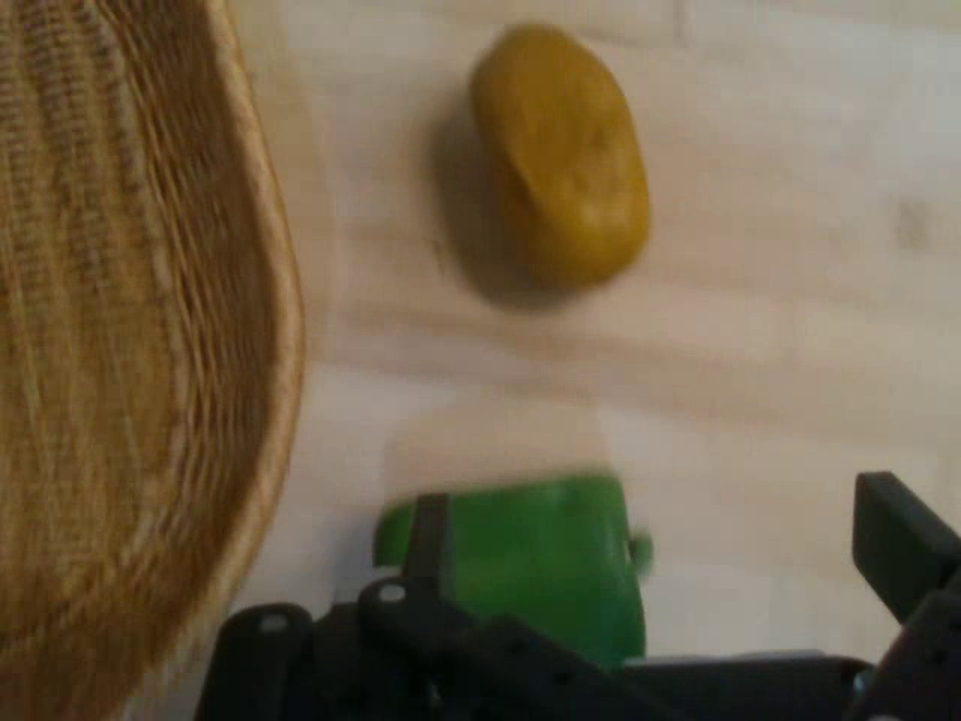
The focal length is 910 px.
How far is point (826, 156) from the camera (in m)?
0.358
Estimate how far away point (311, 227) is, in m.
0.335
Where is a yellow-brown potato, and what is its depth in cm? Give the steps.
Position in the image: (562, 150)
Endpoints: (493, 175), (636, 132)
Size in pixels = √((636 - 493)² + (175 - 132)²) = 149 px
Physical size ≈ 4.9 cm
Depth = focal length · physical size / size in pixels = 910 · 4.9 / 149 = 29.9 cm
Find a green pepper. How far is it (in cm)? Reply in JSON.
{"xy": [526, 564], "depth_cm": 26.8}
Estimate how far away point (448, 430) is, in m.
0.322
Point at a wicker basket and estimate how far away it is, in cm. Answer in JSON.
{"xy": [120, 377], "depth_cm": 31.3}
